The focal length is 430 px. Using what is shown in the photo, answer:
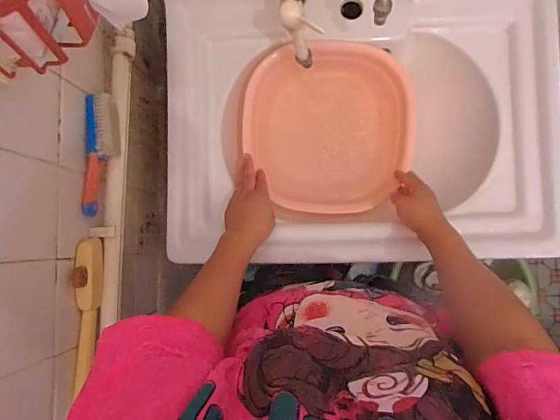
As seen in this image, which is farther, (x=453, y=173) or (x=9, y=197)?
(x=453, y=173)

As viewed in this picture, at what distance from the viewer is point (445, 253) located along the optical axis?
0.520m

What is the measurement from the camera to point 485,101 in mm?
694

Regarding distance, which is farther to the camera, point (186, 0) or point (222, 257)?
point (186, 0)

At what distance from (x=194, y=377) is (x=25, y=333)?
8.34 inches

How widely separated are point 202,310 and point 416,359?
8.77 inches

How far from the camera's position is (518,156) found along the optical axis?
662mm

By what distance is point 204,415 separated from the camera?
0.973ft

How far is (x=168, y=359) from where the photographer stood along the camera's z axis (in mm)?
368

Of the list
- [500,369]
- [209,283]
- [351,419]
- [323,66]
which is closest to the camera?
[351,419]

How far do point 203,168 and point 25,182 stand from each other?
0.290m

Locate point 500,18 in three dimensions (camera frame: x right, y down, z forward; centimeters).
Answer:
(35.6, -30.9, 68.8)

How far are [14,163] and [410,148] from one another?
56.0 cm

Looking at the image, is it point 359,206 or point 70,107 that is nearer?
point 70,107

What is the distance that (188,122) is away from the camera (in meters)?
0.685

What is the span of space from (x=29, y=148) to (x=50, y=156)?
1.43 inches

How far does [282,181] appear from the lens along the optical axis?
2.645 ft

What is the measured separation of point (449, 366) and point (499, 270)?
1052 mm

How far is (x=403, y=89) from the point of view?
2.264ft

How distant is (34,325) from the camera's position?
45.4 centimetres

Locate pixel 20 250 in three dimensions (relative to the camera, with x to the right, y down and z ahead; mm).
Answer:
(-266, 42, 434)

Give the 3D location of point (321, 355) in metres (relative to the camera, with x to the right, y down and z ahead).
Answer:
(0.036, 0.125, 0.369)

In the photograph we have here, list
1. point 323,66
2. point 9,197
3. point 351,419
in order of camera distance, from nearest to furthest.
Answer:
point 351,419 < point 9,197 < point 323,66
